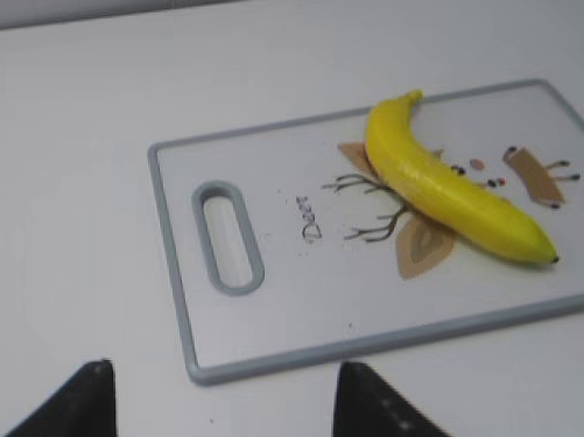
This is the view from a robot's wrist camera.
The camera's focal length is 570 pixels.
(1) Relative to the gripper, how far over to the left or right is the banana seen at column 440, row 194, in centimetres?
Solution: 15.4 cm right
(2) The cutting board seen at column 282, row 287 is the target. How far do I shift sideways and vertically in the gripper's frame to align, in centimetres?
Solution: 4.4 cm right and 9.3 cm down
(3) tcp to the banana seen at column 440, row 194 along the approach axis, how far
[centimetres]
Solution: about 29.2 cm
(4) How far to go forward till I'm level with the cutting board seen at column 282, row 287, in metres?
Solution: about 0.271 m
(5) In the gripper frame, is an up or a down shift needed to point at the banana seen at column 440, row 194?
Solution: down
